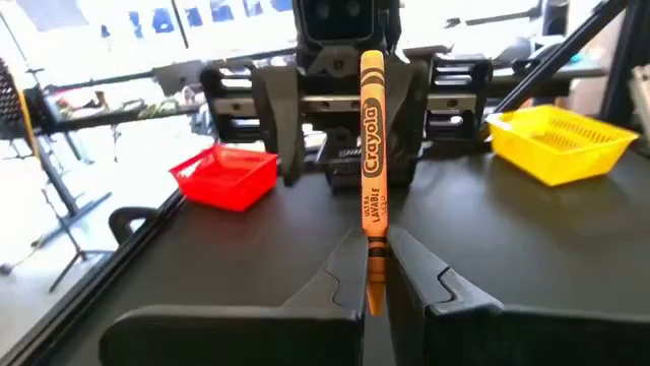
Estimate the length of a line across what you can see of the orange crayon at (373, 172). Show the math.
True span ≈ 8.1 cm
Edge pixels: (373, 50), (375, 315)
Apparent span = √((375 − 373)² + (315 − 50)²) = 265 px
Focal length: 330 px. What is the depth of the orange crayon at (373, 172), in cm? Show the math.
Distance from the camera = focal length × true span / apparent span = 330 × 8.1 / 265 = 10.1 cm
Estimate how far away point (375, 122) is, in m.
0.102
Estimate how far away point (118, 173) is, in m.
3.249
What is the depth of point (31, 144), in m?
1.920
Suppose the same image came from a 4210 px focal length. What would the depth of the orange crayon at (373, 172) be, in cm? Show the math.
Distance from the camera = focal length × true span / apparent span = 4210 × 8.1 / 265 = 128.7 cm
